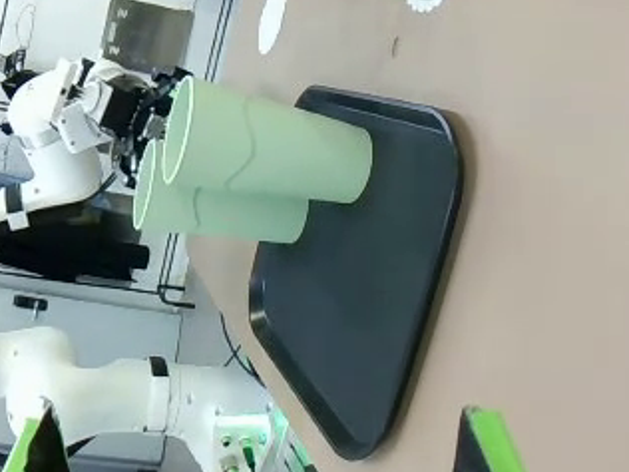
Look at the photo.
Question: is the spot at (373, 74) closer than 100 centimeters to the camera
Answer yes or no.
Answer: yes

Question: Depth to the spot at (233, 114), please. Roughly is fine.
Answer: About 53 centimeters from the camera.

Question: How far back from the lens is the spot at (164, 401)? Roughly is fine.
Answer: 99 centimeters.

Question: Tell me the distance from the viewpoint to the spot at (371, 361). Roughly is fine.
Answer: Depth: 54 centimeters.

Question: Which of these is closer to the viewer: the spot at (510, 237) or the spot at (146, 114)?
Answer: I'd say the spot at (510, 237).

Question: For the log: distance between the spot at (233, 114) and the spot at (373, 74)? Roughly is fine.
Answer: Roughly 15 centimeters in a straight line.

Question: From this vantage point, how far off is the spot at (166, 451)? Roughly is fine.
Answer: Close to 456 centimeters.

